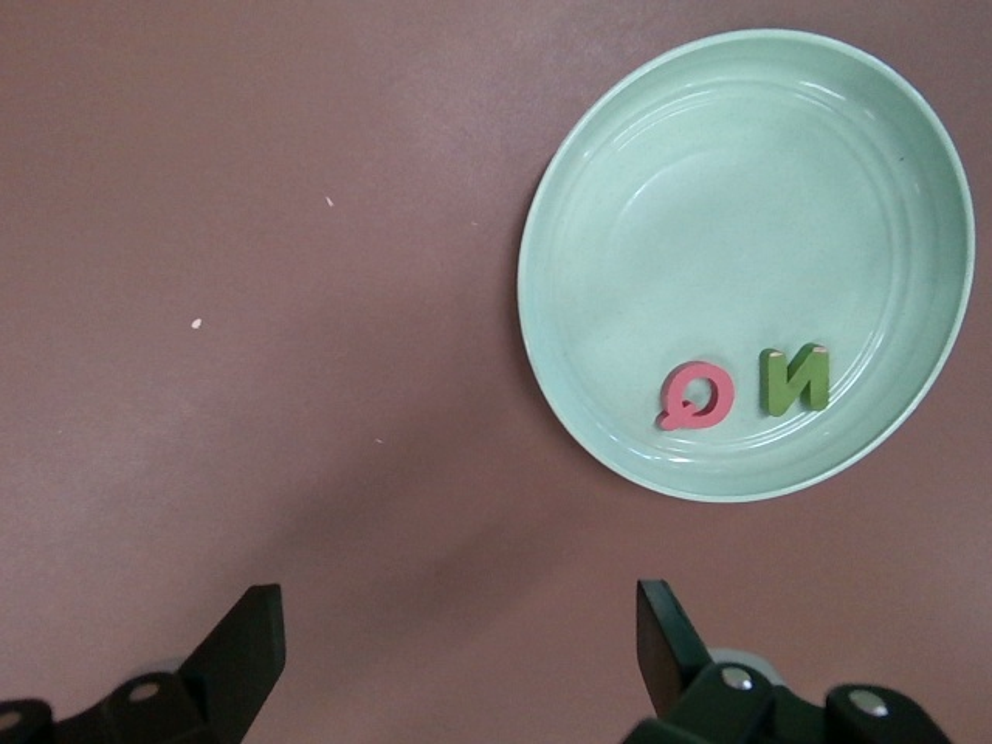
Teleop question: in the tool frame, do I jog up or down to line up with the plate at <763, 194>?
Up
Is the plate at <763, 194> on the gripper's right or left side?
Right
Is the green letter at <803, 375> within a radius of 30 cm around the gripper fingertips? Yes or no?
Yes
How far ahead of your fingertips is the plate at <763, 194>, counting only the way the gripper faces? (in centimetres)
11.8 cm
